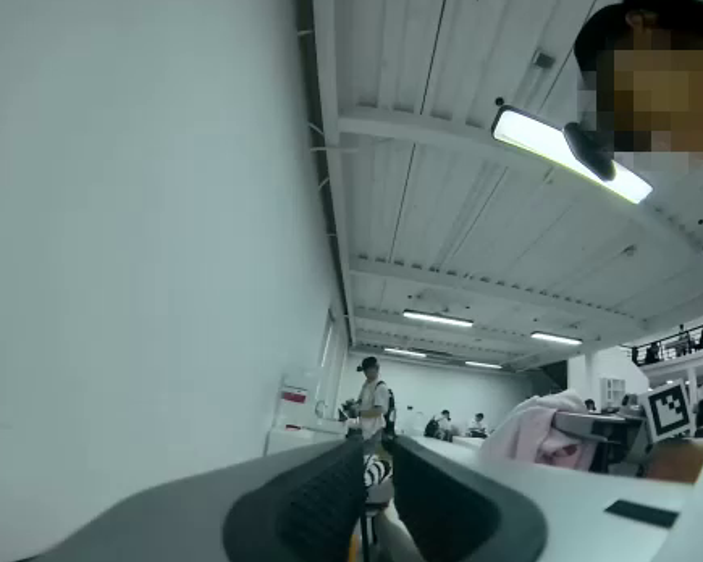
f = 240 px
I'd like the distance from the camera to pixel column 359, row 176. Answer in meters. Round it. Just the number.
2.03
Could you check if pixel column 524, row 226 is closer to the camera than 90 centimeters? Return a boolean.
false
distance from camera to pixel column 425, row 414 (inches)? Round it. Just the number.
166
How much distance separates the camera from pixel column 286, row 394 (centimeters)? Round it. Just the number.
162
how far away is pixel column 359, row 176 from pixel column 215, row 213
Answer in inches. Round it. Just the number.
57
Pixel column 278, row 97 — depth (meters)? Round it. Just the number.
1.09
